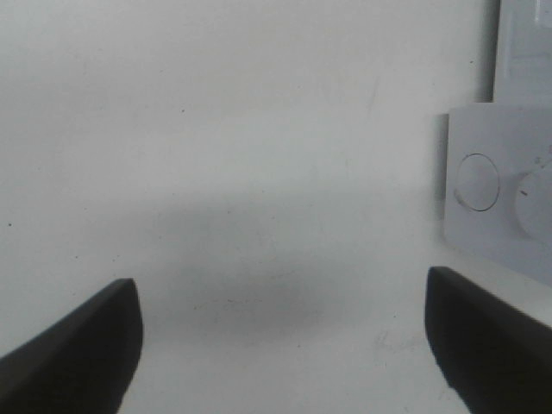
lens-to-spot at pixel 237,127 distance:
25.7 cm.
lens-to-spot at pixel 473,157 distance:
26.7 cm.
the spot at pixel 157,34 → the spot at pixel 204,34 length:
2.5 cm.
